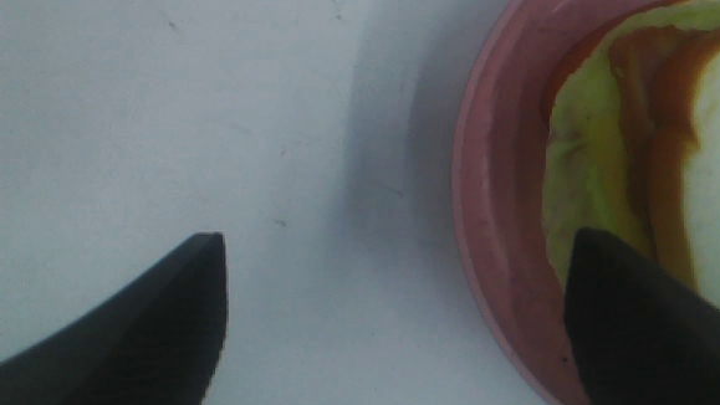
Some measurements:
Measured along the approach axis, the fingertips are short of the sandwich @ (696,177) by 7.2 centimetres.
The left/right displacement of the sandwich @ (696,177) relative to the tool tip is 9.5 centimetres to the right.
